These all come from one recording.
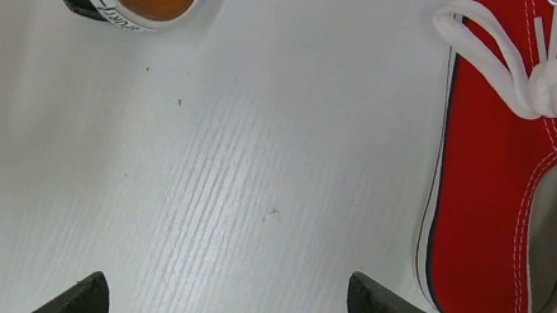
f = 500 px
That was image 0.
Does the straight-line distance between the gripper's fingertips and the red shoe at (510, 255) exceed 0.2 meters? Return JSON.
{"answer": false}
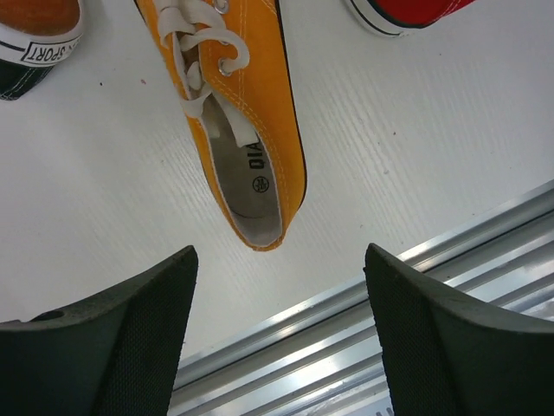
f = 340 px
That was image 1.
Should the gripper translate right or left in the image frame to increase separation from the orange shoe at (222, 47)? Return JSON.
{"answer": "right"}
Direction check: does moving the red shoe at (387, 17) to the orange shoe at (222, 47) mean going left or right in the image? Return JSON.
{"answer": "left"}
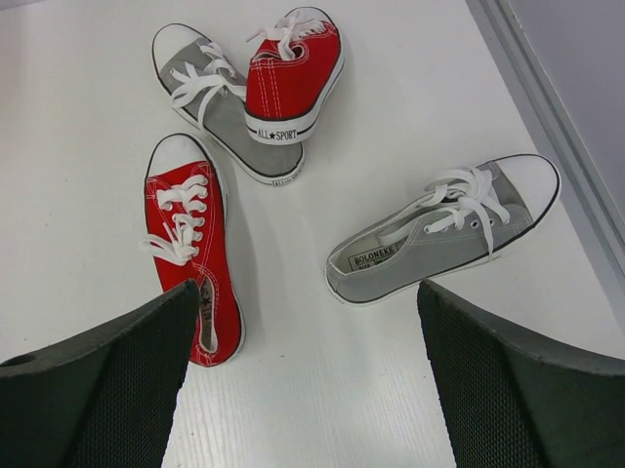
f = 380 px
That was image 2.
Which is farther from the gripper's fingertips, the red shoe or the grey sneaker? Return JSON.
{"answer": "grey sneaker"}
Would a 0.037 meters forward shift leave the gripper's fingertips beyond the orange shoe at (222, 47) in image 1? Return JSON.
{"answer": false}
